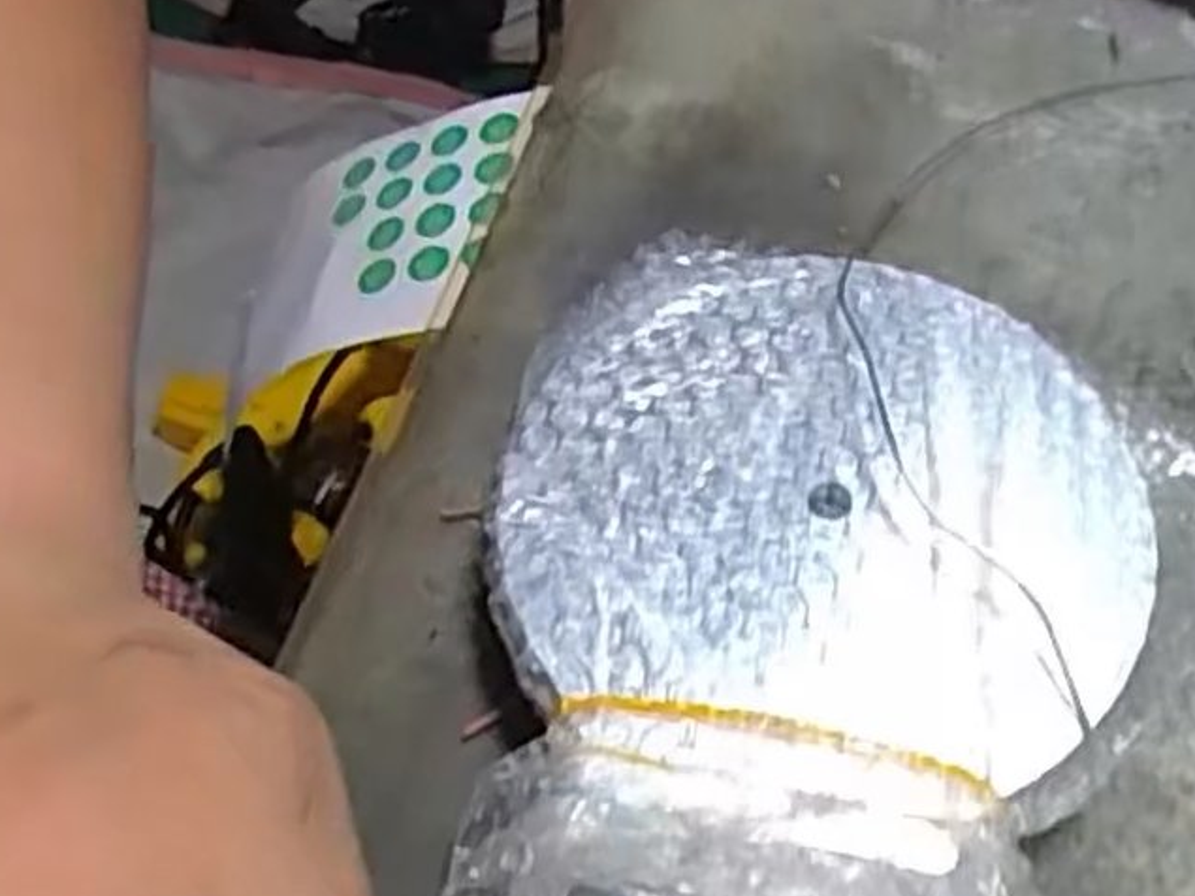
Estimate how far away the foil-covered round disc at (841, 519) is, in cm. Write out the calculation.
Opposite edges: (506, 437), (1155, 597)
Real size ≈ 12.5 cm
Apparent size = √((1155 − 506)² + (597 − 437)²) = 668 px
Focal length ≈ 1330 px
Depth = focal length × real size / apparent size = 1330 × 12.5 / 668 = 24.9 cm
